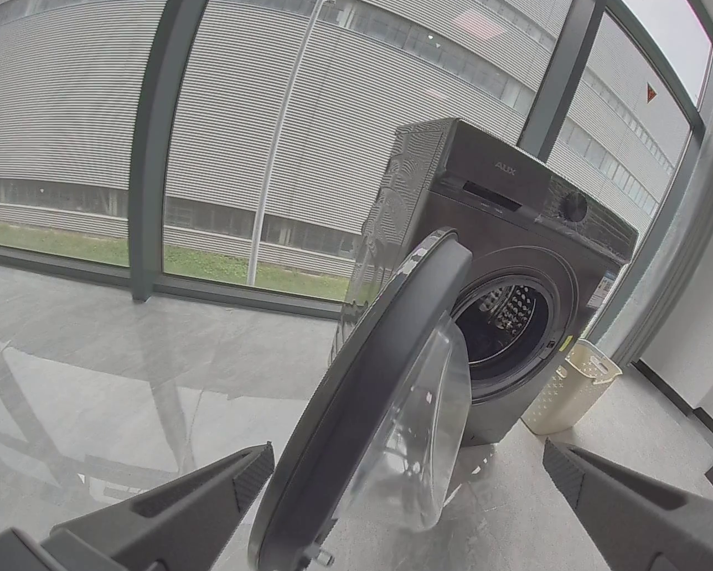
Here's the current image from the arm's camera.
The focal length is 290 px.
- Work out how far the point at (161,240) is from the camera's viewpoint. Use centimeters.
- 112.2 cm
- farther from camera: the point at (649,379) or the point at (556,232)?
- The point at (649,379)
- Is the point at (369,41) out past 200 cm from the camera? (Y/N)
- N
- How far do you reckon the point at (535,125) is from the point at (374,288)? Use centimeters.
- 111.3 cm
